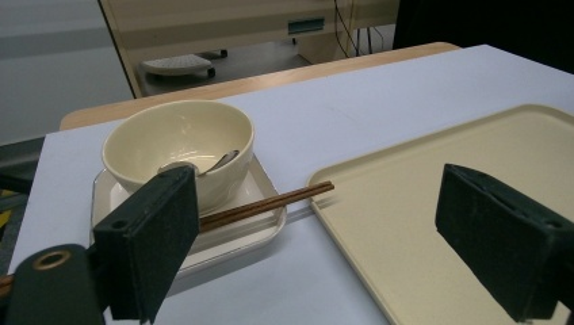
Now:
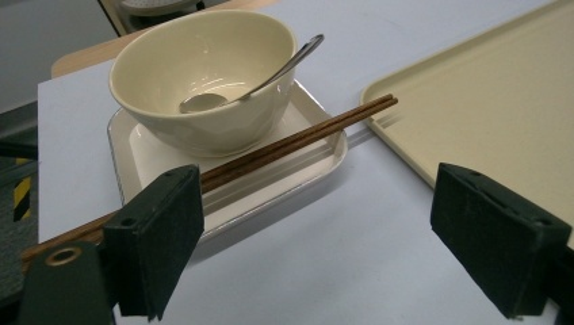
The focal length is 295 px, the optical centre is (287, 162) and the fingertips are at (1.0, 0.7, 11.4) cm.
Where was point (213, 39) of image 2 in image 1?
[193, 120]
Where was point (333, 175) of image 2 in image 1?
[273, 243]
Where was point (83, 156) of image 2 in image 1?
[67, 202]
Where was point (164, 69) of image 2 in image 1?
[150, 140]
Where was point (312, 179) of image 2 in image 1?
[252, 244]
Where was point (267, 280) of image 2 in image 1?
out of view
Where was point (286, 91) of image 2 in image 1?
[239, 170]
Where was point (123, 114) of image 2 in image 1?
[108, 173]
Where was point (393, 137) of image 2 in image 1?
[326, 217]
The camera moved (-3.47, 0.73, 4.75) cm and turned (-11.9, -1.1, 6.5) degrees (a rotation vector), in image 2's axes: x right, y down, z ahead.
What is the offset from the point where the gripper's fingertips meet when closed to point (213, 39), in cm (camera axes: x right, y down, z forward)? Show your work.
In image 1: (193, 120)
Lens distortion: small
Without the rotation = (193, 120) rotated by (11.9, 1.1, -6.5) degrees = (187, 67)
Parallax in y = 67 − 39 = 28 px
Pixels from centre = 67 − 162 = -95 px
Depth = (focal length × move down − pixels from centre × move ahead) / parallax = (295 × 0.73 − (-95) × 4.75) / 28 = (215.35 − (-451.25)) / 28 = 666.6 / 28 = 23.8 cm
Right of the camera = (x − centre x) × depth / focal length = (213 − 287) × 23.8 / 295 = -6.0 cm
Down from the camera = (y − centre y) × depth / focal length = (39 − 162) × 23.8 / 295 = -9.9 cm
Offset = (right, down, depth) − fingertips = (-6.0, -9.9, 23.8) − (1.0, 0.7, 11.4) = (-7.0, -10.6, 12.4) cm
If I closed now, would that point be between the fingertips? no
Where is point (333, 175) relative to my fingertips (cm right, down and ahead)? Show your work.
In image 1: (273, 243)
Lens distortion: small
Without the rotation = (273, 243) rotated by (11.9, 1.1, -6.5) degrees = (285, 181)
Parallax in x = 285 − 333 = -48 px
Pixels from centre = 285 − 287 = -2 px
Depth = (focal length × move right − pixels from centre × move ahead) / parallax = (295 × (-3.47) − (-2) × 4.75) / (-48) = (-1023.65 − (-9.5)) / (-48) = -1014.15 / (-48) = 21.1 cm
Right of the camera = (x − centre x) × depth / focal length = (333 − 287) × 21.1 / 295 = 3.3 cm
Down from the camera = (y − centre y) × depth / focal length = (175 − 162) × 21.1 / 295 = 0.9 cm
Offset = (right, down, depth) − fingertips = (3.3, 0.9, 21.1) − (1.0, 0.7, 11.4) = (2.3, 0.2, 9.7) cm
If I closed now, would that point be between the fingertips? no
